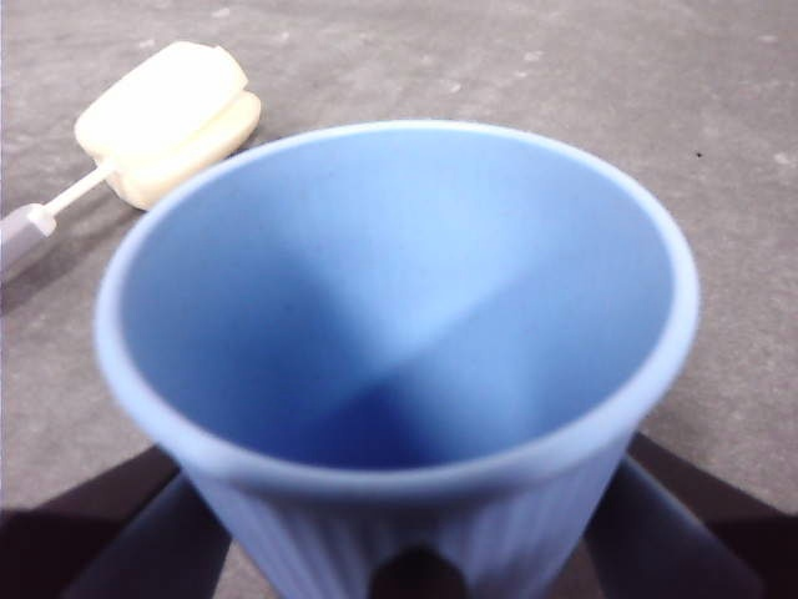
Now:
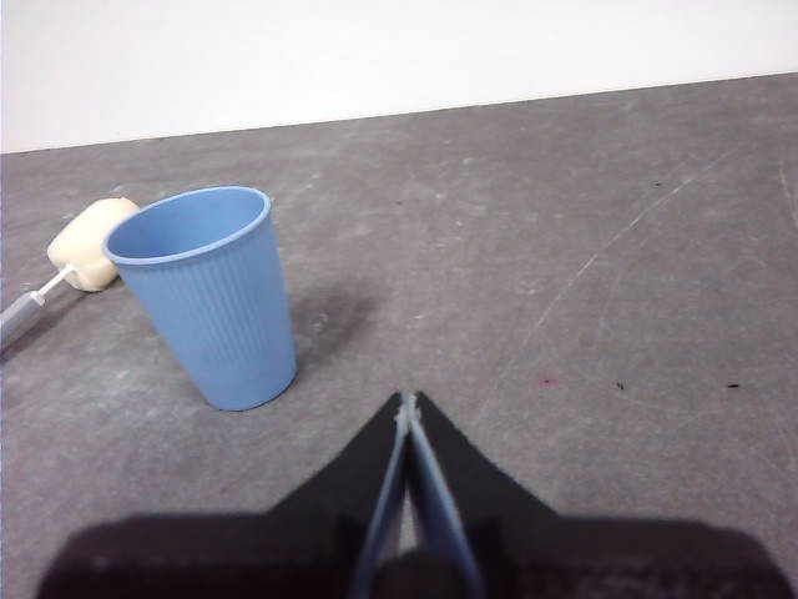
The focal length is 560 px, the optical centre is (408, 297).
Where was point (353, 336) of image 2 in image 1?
hidden
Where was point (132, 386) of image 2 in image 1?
hidden
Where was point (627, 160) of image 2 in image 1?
out of view
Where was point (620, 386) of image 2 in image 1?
out of view
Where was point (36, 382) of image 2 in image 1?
[5, 411]
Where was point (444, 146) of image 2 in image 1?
[767, 49]
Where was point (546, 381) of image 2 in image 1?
out of view
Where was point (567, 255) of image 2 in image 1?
out of view
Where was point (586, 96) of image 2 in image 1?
out of view
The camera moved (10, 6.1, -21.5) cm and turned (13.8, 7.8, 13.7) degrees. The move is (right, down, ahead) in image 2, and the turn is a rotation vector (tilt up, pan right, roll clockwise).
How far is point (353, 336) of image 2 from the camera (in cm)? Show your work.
In image 1: hidden, so can't triangulate
Depth ≈ 36.2 cm
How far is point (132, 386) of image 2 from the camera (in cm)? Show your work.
In image 1: hidden, so can't triangulate
Depth ≈ 35.4 cm
